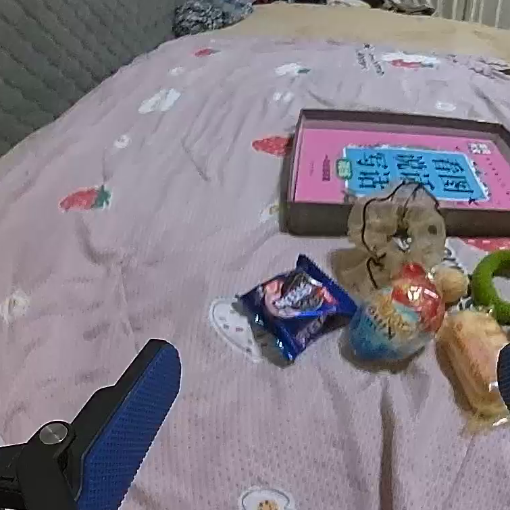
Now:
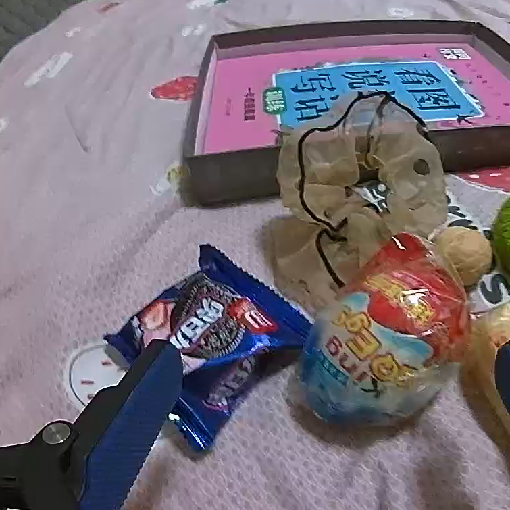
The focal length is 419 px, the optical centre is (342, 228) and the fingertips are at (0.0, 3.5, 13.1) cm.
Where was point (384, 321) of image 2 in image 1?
[398, 300]
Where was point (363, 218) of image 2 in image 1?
[394, 254]
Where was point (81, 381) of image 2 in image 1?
[219, 317]
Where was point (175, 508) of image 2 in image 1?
[268, 389]
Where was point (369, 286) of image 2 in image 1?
[393, 283]
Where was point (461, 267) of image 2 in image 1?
[446, 289]
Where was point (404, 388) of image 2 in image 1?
[404, 336]
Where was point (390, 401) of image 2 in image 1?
[395, 342]
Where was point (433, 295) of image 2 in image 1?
[425, 292]
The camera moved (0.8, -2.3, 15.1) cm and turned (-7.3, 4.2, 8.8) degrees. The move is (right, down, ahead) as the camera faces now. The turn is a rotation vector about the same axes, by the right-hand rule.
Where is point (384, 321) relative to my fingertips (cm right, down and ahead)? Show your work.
Same point in image 1: (398, 300)
Lens distortion: small
Without the rotation = (398, 300) rotated by (7.3, -4.2, -8.8) degrees = (373, 239)
Disparity in y = 239 − 321 = -82 px
Pixels from centre = 239 − 228 = 11 px
Depth = (focal length × move down − pixels from centre × move ahead) ÷ disparity = (419 × (-2.3) − 11 × 15.1) ÷ (-82) = (-963.7 − 166.1) ÷ (-82) = -1129.8 ÷ (-82) = 13.8 cm
Right of the camera = (x − centre x) × depth ÷ focal length = (384 − 342) × 13.8 ÷ 419 = 1.4 cm
Down from the camera = (y − centre y) × depth ÷ focal length = (321 − 228) × 13.8 ÷ 419 = 3.1 cm
Offset = (right, down, depth) − fingertips = (1.4, 3.1, 13.8) − (0.0, 3.5, 13.1) = (1.4, -0.4, 0.7) cm
If I closed now, would that point be between the fingertips? maybe
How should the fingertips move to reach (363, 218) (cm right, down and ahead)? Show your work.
Same point in image 1: (394, 254)
Lens distortion: small
Without the rotation = (394, 254) rotated by (7.3, -4.2, -8.8) degrees = (362, 195)
Disparity in y = 195 − 218 = -23 px
Pixels from centre = 195 − 228 = -33 px
Depth = (focal length × move down − pixels from centre × move ahead) ÷ disparity = (419 × (-2.3) − (-33) × 15.1) ÷ (-23) = (-963.7 − (-498.3)) ÷ (-23) = -465.4 ÷ (-23) = 20.2 cm
Right of the camera = (x − centre x) × depth ÷ focal length = (363 − 342) × 20.2 ÷ 419 = 1.0 cm
Down from the camera = (y − centre y) × depth ÷ focal length = (218 − 228) × 20.2 ÷ 419 = -0.5 cm
Offset = (right, down, depth) − fingertips = (1.0, -0.5, 20.2) − (0.0, 3.5, 13.1) = (1.0, -4.0, 7.1) cm
If I closed now, would that point be between the fingertips? no
